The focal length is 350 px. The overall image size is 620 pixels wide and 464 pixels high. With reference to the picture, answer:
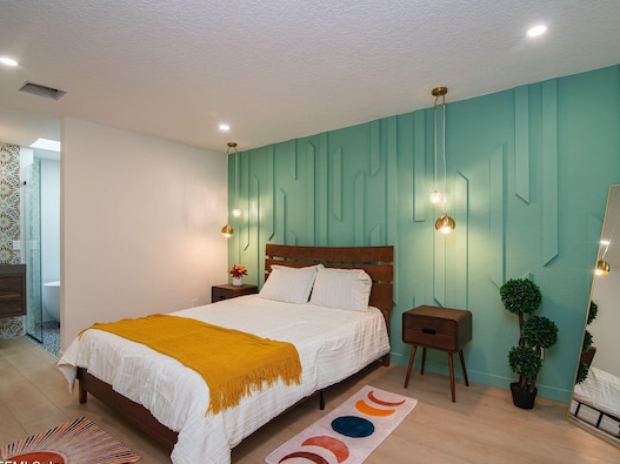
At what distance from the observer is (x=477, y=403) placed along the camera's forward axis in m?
2.81

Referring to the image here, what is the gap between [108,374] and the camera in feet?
8.00

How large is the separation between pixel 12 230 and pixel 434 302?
18.4 feet

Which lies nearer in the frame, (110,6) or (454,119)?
(110,6)

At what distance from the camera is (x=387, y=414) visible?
263 centimetres

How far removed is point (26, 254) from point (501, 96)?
6.25 m

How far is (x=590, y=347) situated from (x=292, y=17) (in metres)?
3.11

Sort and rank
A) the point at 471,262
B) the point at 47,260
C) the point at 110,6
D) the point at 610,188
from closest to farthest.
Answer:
the point at 110,6 → the point at 610,188 → the point at 471,262 → the point at 47,260

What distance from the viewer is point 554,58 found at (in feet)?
8.44

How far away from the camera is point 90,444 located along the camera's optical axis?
226 cm

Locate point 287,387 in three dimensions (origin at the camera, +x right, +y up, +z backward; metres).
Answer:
(-0.15, -1.04, -2.31)

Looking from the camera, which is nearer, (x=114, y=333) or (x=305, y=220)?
(x=114, y=333)

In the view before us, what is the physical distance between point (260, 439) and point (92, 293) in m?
2.81

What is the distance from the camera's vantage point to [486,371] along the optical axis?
3170 millimetres

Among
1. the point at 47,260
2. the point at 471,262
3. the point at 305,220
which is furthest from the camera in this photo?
the point at 47,260

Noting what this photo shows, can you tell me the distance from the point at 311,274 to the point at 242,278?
1.45 meters

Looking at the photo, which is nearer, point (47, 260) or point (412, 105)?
point (412, 105)

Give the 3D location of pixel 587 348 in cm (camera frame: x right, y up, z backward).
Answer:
(209, -88, -257)

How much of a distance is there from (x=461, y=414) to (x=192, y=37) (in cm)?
333

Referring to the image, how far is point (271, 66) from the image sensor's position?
2701mm

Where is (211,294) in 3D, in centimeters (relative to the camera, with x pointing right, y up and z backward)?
(-149, -95, -524)

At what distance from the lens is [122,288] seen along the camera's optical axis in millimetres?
4241

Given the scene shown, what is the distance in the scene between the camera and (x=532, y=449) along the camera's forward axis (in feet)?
7.16
